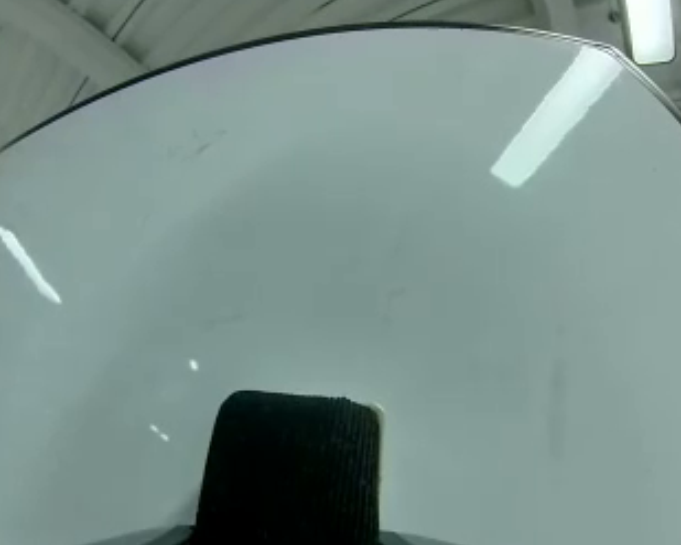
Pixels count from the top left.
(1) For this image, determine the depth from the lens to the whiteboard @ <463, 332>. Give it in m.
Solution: Roughly 0.130m
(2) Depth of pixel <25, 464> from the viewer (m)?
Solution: Roughly 0.108m
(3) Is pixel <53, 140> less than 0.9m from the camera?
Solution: Yes
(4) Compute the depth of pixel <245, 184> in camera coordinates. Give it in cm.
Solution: Roughly 20.8cm
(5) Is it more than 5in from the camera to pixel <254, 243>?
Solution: Yes
